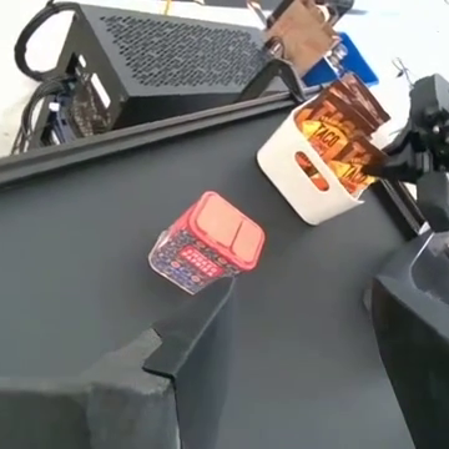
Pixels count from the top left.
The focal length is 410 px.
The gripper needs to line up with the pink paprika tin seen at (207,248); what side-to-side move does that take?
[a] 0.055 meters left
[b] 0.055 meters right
a

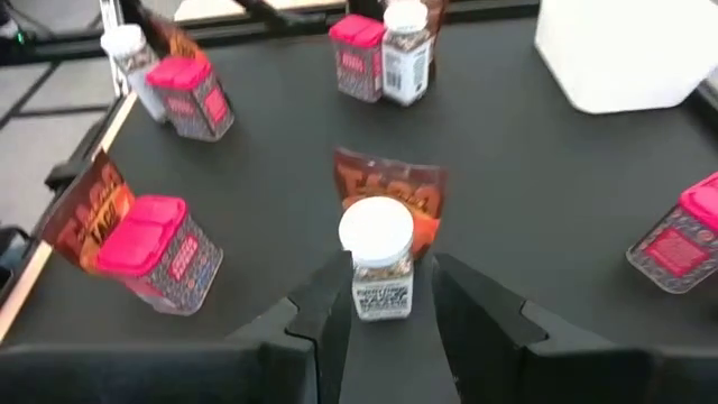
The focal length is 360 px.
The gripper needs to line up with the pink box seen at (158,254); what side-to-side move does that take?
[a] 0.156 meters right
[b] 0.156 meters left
b

